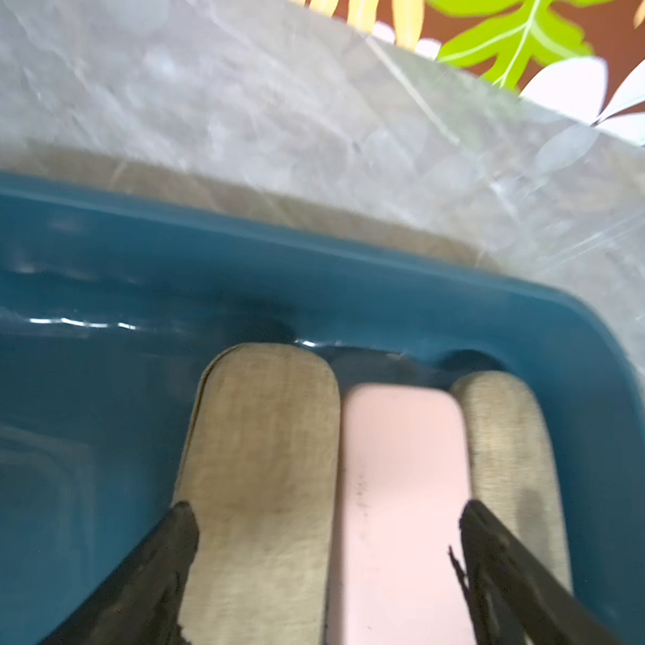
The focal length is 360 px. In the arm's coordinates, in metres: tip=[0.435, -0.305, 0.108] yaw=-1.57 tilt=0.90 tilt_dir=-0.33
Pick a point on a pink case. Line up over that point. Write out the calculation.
Pink case: at (403, 485)
Where the gripper would land: (280, 507)
Error right in the image ≈ 0.058 m
Error up in the image ≈ 0.006 m
Image right, in the arm's axes = (cos(yaw), sin(yaw)) = (cos(-1.57), sin(-1.57)) = (0.001, -1.000)
Image up, in the arm's axes = (-sin(yaw), cos(yaw)) = (1.000, 0.001)
Move = error right × image right + error up × image up = 0.058 × (0.001, -1.000) + 0.006 × (1.000, 0.001) = (0.006, -0.058) m
New position = tip + move = (0.435, -0.305) + (0.006, -0.058) = (0.441, -0.363) m
Length of the move = √(0.006² + (-0.058)²) = 0.058 m
Lined up before moving (within 0.02 m)? 0.058 ≥ 0.02, so no
